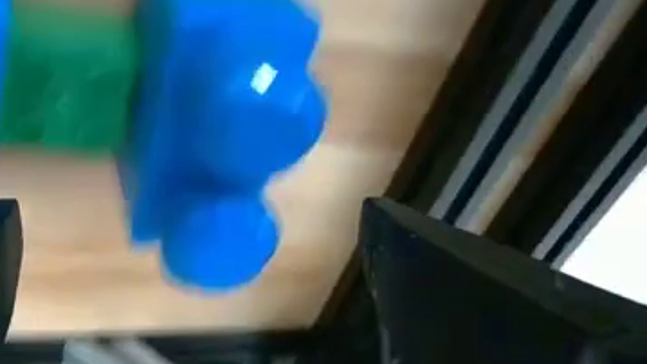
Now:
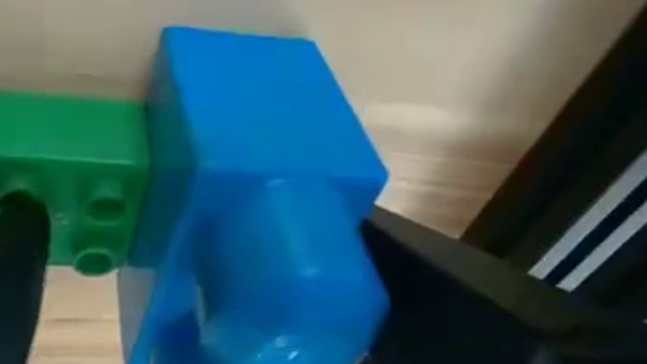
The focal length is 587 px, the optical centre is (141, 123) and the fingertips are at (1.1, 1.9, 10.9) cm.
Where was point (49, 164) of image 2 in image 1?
[63, 56]
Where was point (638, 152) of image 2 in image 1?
[528, 40]
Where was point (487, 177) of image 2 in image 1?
[421, 91]
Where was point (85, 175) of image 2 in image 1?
[89, 62]
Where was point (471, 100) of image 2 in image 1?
[400, 24]
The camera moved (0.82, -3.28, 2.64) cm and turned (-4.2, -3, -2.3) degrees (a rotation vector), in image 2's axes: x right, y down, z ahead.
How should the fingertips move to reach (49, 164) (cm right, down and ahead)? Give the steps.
In image 1: (63, 56)
Lens distortion: small
With the camera's turn undone = (63, 56) rotated by (4.2, 3, 2.3) degrees = (97, 10)
Parallax in y = 10 − 164 = -154 px
Pixels from centre = 10 − 123 = -113 px
Depth = (focal length × move down − pixels from centre × move ahead) ÷ parallax = (587 × (-3.28) − (-113) × 2.64) ÷ (-154) = (-1925.36 − (-298.32)) ÷ (-154) = -1627.04 ÷ (-154) = 10.6 cm
Right of the camera = (x − centre x) × depth ÷ focal length = (49 − 141) × 10.6 ÷ 587 = -1.7 cm
Down from the camera = (y − centre y) × depth ÷ focal length = (164 − 123) × 10.6 ÷ 587 = 0.7 cm
From the fingertips = (right, down, depth) − fingertips = (-1.7, 0.7, 10.6) − (1.1, 1.9, 10.9) = (-2.8, -1.2, -0.3) cm
Would the fingertips close on that exact spot? maybe
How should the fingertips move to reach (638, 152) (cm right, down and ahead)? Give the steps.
In image 1: (528, 40)
Lens distortion: small
With the camera's turn undone = (528, 40) rotated by (4.2, 3, 2.3) degrees = (583, 9)
Parallax in y = 9 − 152 = -143 px
Pixels from centre = 9 − 123 = -114 px
Depth = (focal length × move down − pixels from centre × move ahead) ÷ parallax = (587 × (-3.28) − (-114) × 2.64) ÷ (-143) = (-1925.36 − (-300.96)) ÷ (-143) = -1624.4 ÷ (-143) = 11.4 cm
Right of the camera ≈ 9.8 cm
Down from the camera ≈ 0.6 cm
From the fingertips = (right, down, depth) − fingertips = (9.8, 0.6, 11.4) − (1.1, 1.9, 10.9) = (8.7, -1.3, 0.5) cm
Would the fingertips close on that exact spot? no
